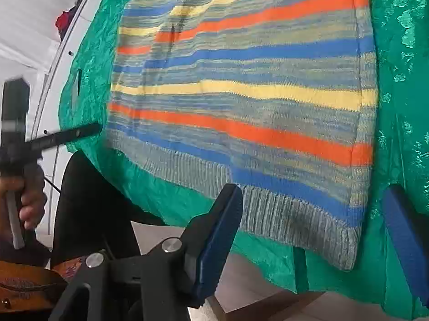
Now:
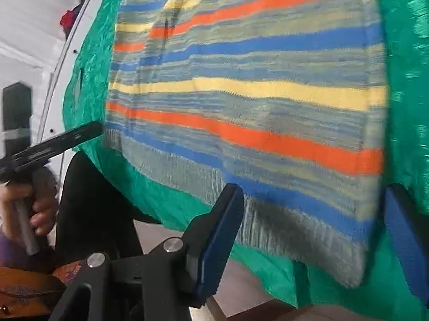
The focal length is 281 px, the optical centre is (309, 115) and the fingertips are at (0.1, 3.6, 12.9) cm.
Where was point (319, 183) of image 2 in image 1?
[318, 174]
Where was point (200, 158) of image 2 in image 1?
[207, 155]
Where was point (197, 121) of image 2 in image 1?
[204, 120]
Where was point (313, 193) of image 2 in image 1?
[313, 183]
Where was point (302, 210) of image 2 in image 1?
[302, 199]
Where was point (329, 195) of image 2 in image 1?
[326, 185]
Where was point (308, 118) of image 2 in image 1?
[308, 117]
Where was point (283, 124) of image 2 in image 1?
[286, 122]
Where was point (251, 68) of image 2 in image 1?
[257, 73]
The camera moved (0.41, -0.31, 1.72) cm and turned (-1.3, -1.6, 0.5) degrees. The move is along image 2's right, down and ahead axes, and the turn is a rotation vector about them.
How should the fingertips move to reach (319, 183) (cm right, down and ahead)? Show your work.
In image 1: (318, 174)
Lens distortion: small
With the camera's turn undone = (318, 174) rotated by (1.3, 1.6, -0.5) degrees = (326, 167)
Parallax in y = 167 - 183 = -16 px
Pixels from centre = 167 - 115 = 52 px
Depth = (focal length * move down - pixels from centre * move ahead) / parallax = (281 * (-0.31) - 52 * 1.72) / (-16) = (-87.11 - 89.44) / (-16) = -176.55 / (-16) = 11.0 cm
Right of the camera = (x - centre x) * depth / focal length = (319 - 309) * 11.0 / 281 = 0.4 cm
Down from the camera = (y - centre y) * depth / focal length = (183 - 115) * 11.0 / 281 = 2.7 cm
Offset = (right, down, depth) - fingertips = (0.4, 2.7, 11.0) - (0.1, 3.6, 12.9) = (0.3, -0.9, -1.9) cm
If I closed now, would that point be between the fingertips? maybe
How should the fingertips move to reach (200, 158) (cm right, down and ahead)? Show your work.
In image 1: (207, 155)
Lens distortion: too large to triangulate
Depth ≈ 16.7 cm
Right of the camera ≈ -6.9 cm
Down from the camera ≈ 2.7 cm
Offset = (right, down, depth) - fingertips = (-6.9, 2.7, 16.7) - (0.1, 3.6, 12.9) = (-7.0, -0.9, 3.8) cm
If I closed now, would that point be between the fingertips? no
